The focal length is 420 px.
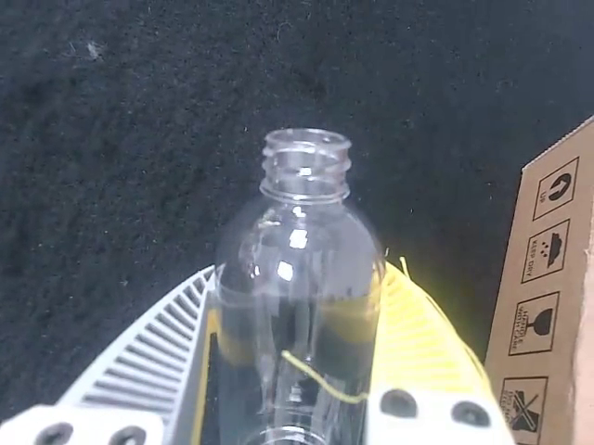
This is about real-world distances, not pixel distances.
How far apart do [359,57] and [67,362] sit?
0.196 meters

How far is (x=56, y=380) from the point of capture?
0.147m

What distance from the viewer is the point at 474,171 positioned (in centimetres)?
21.2

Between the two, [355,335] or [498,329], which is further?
[498,329]

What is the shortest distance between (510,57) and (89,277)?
253mm

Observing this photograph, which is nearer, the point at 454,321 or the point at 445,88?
the point at 454,321

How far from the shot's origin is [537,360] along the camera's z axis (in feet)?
0.476

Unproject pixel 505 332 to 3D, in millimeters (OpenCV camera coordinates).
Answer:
(88, 46, 170)

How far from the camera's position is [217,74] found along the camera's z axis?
0.206 meters

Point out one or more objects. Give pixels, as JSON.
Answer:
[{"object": "clear bottle", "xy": [301, 240]}]

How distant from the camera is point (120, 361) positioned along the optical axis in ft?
0.290

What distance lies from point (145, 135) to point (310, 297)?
12.3cm

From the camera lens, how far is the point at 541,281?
16.3 cm

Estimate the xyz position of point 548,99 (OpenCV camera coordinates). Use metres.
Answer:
(0.149, -0.067, 0.241)

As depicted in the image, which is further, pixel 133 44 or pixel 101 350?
pixel 133 44

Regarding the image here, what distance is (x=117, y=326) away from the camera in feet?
0.515

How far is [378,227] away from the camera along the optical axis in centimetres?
19.1

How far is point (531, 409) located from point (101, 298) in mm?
154
